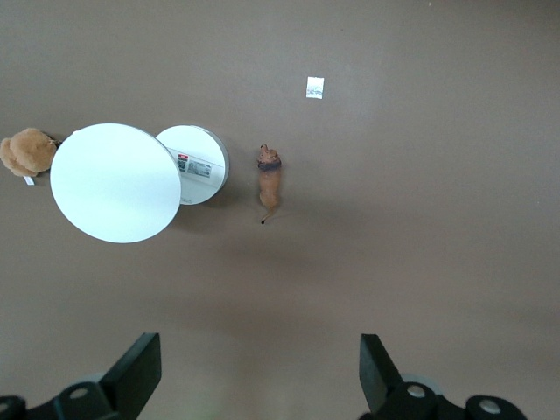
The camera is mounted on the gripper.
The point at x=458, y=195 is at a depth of 540 mm.
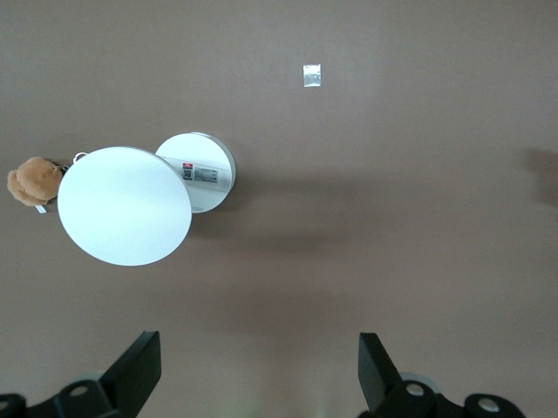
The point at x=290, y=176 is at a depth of 523 mm.
